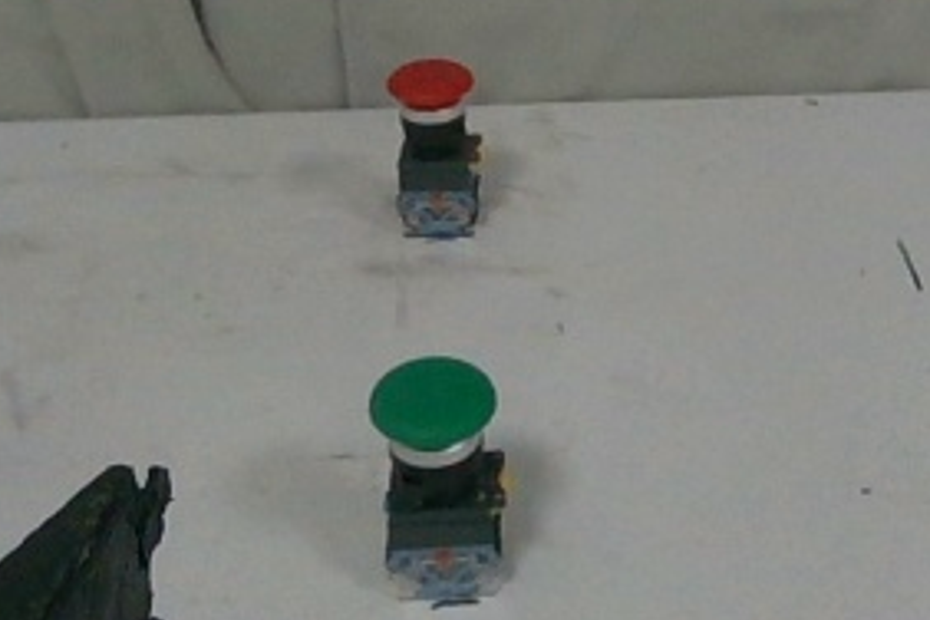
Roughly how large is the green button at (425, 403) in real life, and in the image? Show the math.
Real span: about 3.6 cm
Opposite edges: (371, 403), (493, 403)
Apparent span = 493 - 371 = 122 px
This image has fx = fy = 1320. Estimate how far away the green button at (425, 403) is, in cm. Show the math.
Depth = focal length * real span / apparent span = 1320 * 3.6 / 122 = 39.0 cm
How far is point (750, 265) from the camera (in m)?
0.58
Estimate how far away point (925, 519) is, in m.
0.45
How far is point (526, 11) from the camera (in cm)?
67.8
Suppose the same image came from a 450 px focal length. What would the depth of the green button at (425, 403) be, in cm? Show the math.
Depth = focal length * real span / apparent span = 450 * 3.6 / 122 = 13.3 cm
